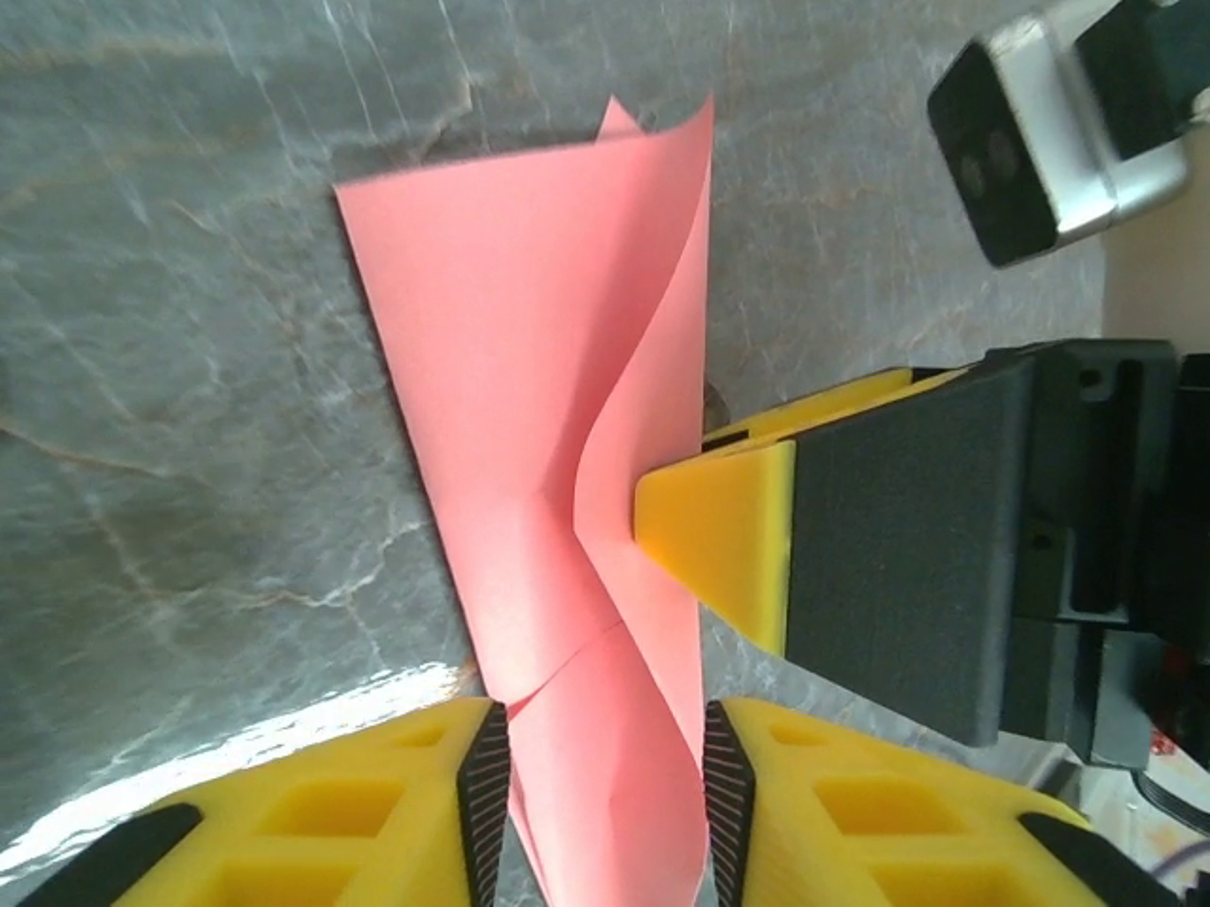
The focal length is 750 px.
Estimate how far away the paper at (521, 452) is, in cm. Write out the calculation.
Real span ≈ 13.2 cm
Opposite edges: (518, 828), (525, 153)
Apparent span = √((525 - 518)² + (828 - 153)²) = 675 px
Depth = focal length × real span / apparent span = 750 × 13.2 / 675 = 14.7 cm
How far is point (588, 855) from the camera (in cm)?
16.4
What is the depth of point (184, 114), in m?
0.10
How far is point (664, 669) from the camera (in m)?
0.17
